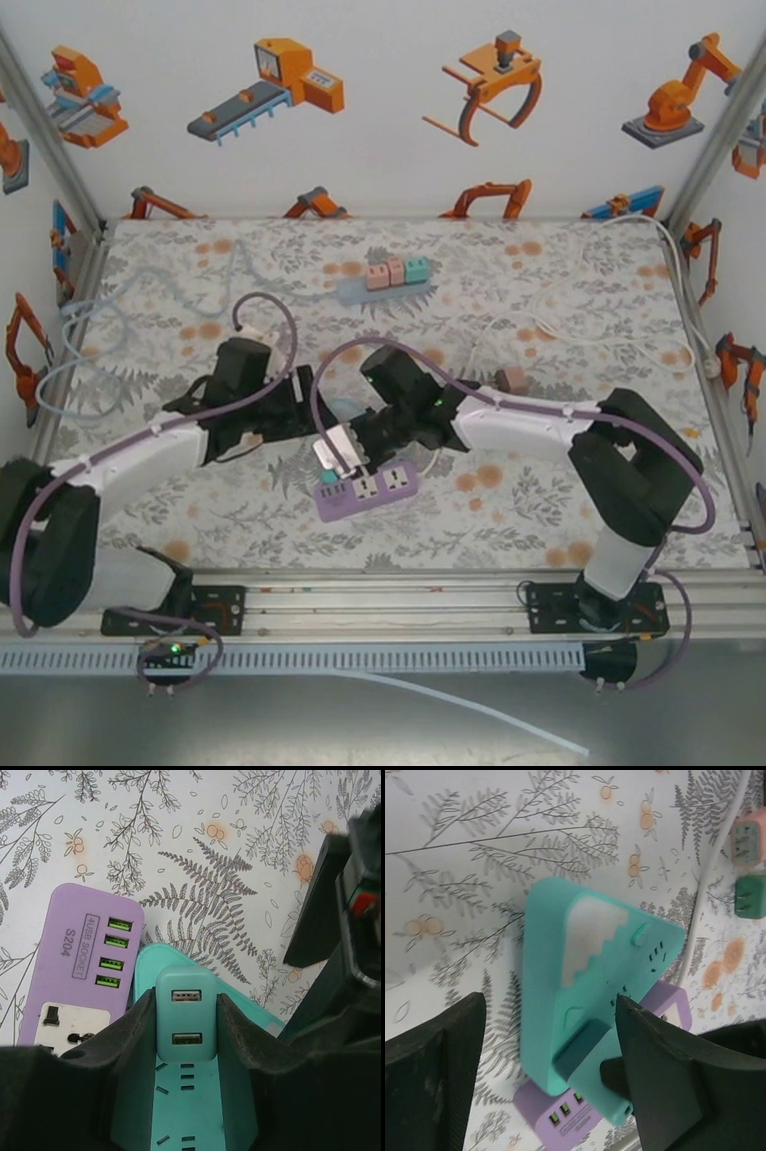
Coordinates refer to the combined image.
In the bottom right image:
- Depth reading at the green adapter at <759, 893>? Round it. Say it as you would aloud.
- Thirty centimetres
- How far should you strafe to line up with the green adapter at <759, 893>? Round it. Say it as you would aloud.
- Right twenty centimetres
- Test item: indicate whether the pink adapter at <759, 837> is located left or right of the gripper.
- Right
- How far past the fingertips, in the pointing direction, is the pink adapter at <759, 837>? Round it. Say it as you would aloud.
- Eighteen centimetres
